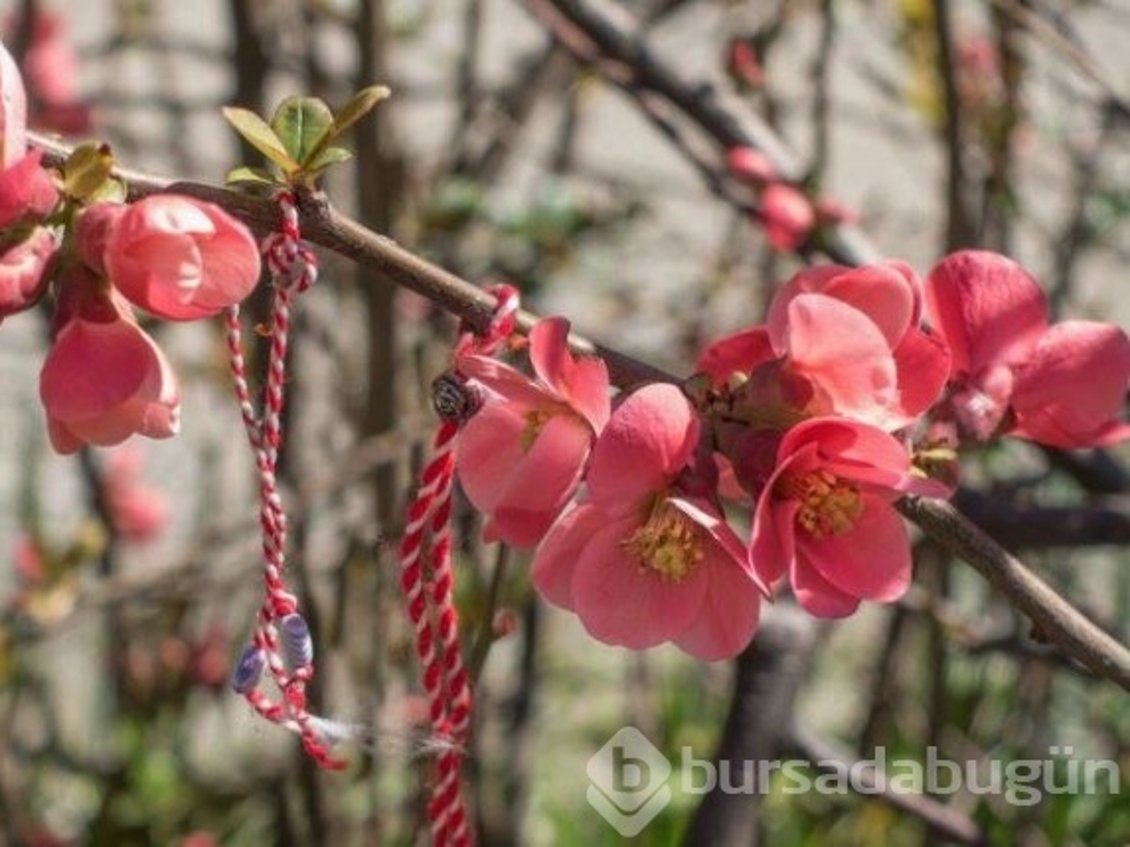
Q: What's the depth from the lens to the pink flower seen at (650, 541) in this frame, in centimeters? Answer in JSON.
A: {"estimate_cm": 44.1}
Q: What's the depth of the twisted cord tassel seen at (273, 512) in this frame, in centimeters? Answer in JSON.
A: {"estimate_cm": 45.1}
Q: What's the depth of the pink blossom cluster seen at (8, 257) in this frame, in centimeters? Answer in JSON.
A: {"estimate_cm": 41.1}
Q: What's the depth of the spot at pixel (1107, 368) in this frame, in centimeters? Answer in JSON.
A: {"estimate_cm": 46.8}
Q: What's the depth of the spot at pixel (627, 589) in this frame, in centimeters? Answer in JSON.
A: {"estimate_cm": 44.6}
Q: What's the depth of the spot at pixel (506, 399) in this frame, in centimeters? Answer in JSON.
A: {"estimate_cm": 43.9}
